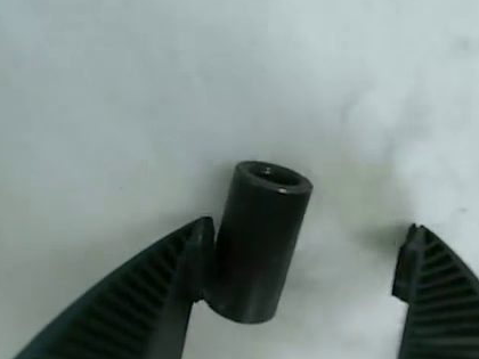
- What is the length of the black sleeve at (260,243) at its widest or tallest, whichever is longer?
A. 6.6 centimeters
B. 1.6 centimeters
C. 2.6 centimeters
D. 4.2 centimeters
- D. 4.2 centimeters
- The black sleeve at (260,243) width?
A. 9.4 centimeters
B. 0.9 centimeters
C. 4.3 centimeters
D. 2.0 centimeters
- D. 2.0 centimeters
- What is the depth value of the black sleeve at (260,243)?
A. 8.9 centimeters
B. 12.7 centimeters
C. 18.1 centimeters
- B. 12.7 centimeters
